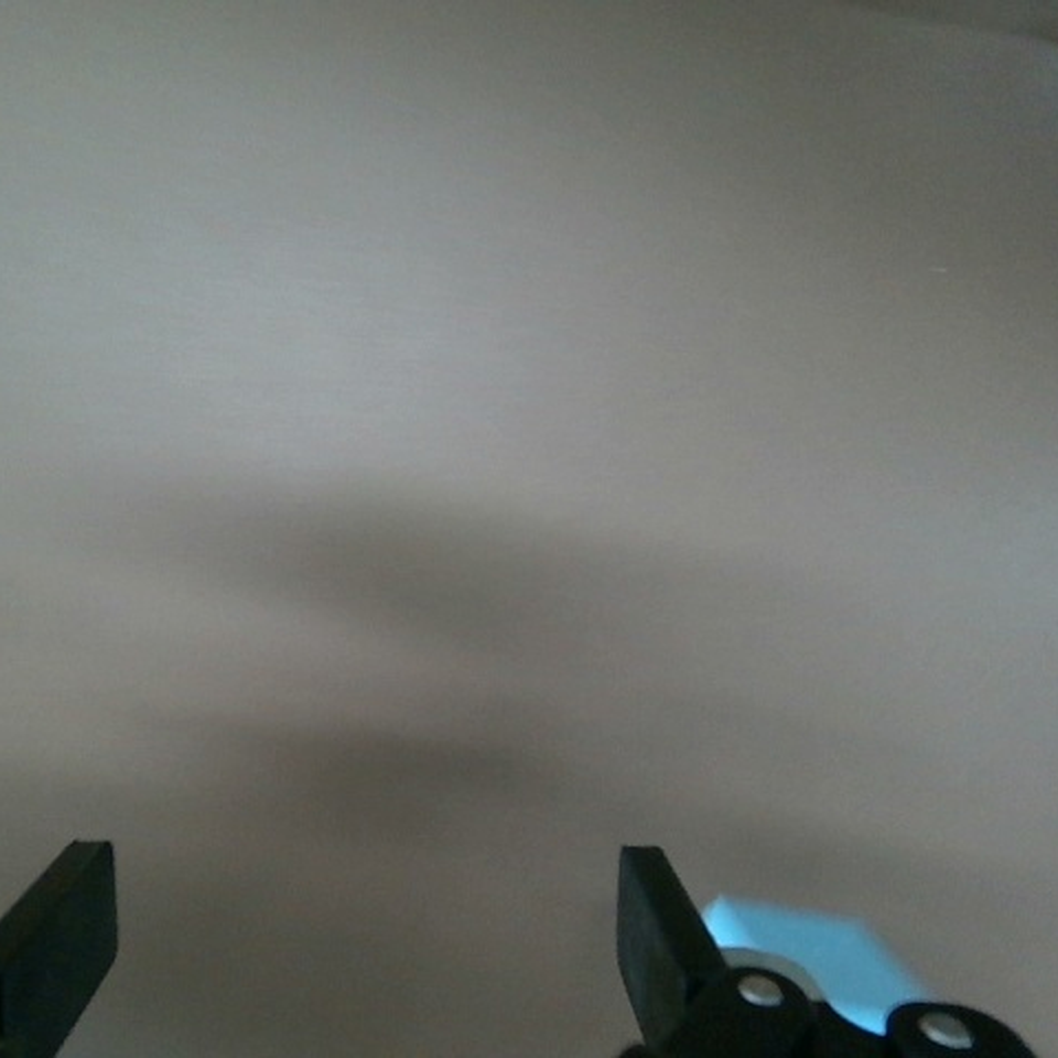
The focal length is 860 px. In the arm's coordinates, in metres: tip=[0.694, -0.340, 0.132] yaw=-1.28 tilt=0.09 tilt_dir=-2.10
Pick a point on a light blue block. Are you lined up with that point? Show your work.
Light blue block: at (860, 975)
Spot straight below the gripper: (368, 648)
Gap right in the picture ≈ 0.190 m
Gap up in the picture ≈ -0.138 m
Picture right, in the arm's axes = (cos(yaw), sin(yaw)) = (cos(-1.28), sin(-1.28)) = (0.287, -0.958)
Picture up, in the arm's axes = (-sin(yaw), cos(yaw)) = (0.958, 0.287)
Move = gap right × picture right + gap up × picture up = 0.190 × (0.287, -0.958) + (-0.138) × (0.958, 0.287) = (-0.078, -0.222) m
Goal = tip + move = (0.694, -0.340) + (-0.078, -0.222) = (0.616, -0.562) m
Length of the move = √((-0.078)² + (-0.222)²) = 0.235 m
Lined up (within 0.02 m)? 0.235 ≥ 0.02, so no
